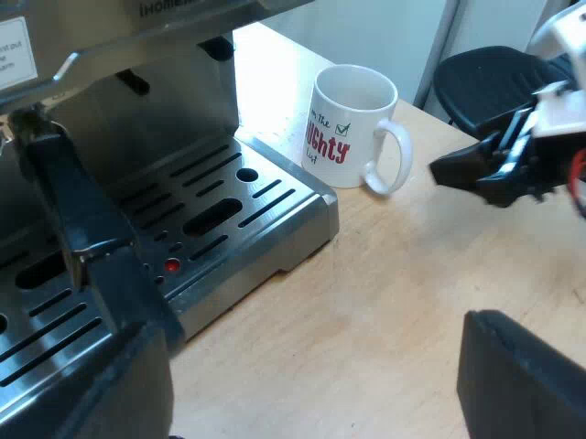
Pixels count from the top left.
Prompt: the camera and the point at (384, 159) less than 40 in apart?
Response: yep

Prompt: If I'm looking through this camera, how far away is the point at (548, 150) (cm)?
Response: ~38.4 cm

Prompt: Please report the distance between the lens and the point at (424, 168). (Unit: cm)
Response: ~60.5 cm

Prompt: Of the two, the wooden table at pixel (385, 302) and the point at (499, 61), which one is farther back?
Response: the point at (499, 61)

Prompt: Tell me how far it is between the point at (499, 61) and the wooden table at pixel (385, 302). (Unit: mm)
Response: ~872 mm

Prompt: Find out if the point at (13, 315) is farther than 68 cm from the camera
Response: nope

